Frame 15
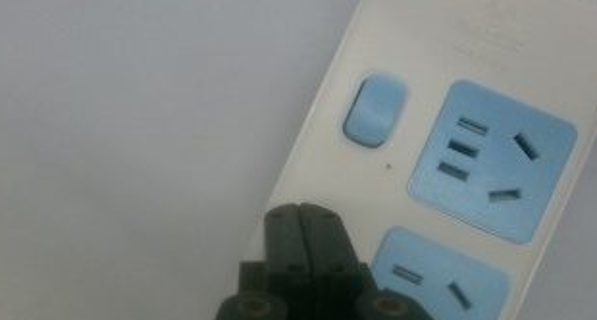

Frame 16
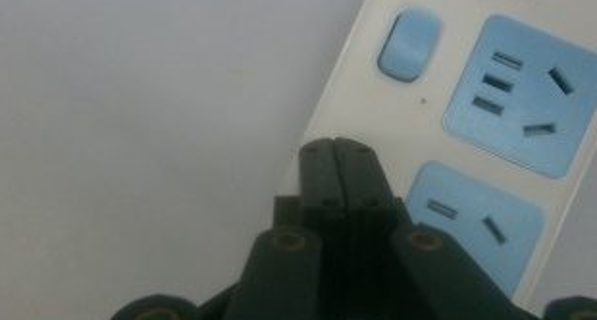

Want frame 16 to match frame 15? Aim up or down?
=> Up.
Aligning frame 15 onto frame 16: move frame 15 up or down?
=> Up.
